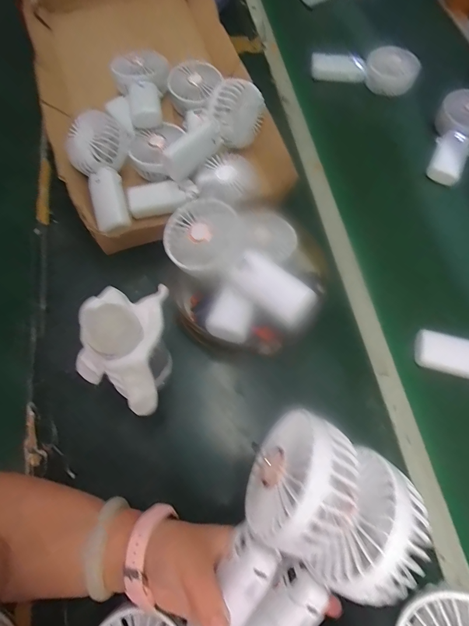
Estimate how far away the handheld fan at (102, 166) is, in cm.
52.8
